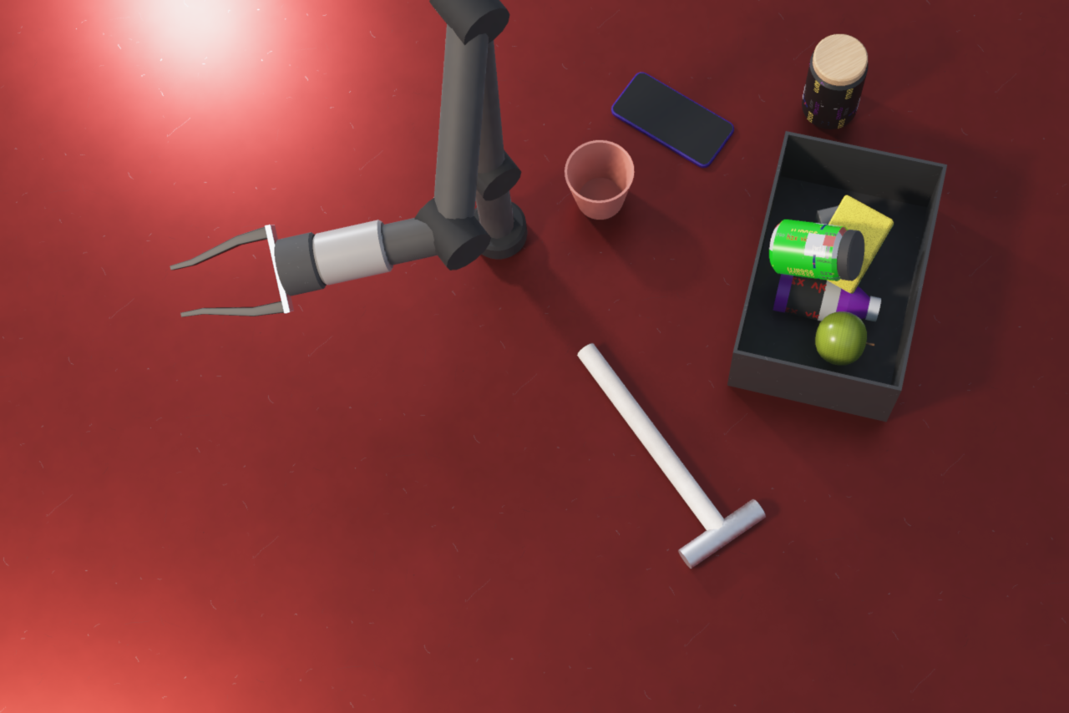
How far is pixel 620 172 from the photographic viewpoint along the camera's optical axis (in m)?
2.184

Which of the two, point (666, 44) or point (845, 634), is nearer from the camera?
point (845, 634)

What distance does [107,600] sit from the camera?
2.063 m

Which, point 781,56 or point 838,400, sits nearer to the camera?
point 838,400

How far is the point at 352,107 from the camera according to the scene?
2277 mm

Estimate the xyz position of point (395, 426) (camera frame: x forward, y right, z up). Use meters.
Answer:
(2.121, -0.174, -0.087)

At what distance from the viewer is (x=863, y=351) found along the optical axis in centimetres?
212.0

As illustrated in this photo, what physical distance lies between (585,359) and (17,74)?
88.5 cm

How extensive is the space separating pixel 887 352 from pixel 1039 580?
1.084 feet

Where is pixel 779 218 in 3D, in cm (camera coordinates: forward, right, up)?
(218.7, 31.6, 17.8)

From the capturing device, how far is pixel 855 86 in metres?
2.126

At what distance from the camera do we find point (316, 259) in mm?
1750

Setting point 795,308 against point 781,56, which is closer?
point 795,308

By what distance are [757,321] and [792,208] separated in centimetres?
16.3

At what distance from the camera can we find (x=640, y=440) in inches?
82.02

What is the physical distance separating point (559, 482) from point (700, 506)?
6.92 inches

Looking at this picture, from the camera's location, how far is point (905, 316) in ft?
6.956

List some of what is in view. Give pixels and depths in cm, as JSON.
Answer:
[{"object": "jar", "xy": [817, 250], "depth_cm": 200.2}]
